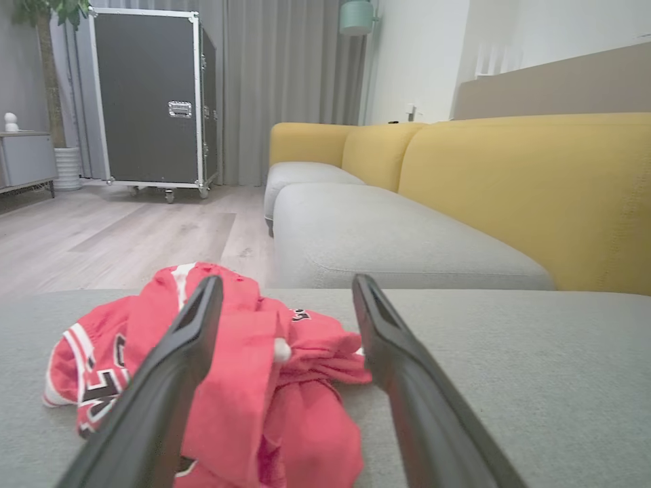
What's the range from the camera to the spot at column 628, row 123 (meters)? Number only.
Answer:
0.723
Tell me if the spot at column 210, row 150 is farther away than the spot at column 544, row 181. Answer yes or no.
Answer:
Yes
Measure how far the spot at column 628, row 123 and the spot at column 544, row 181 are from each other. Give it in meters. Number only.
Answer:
0.189
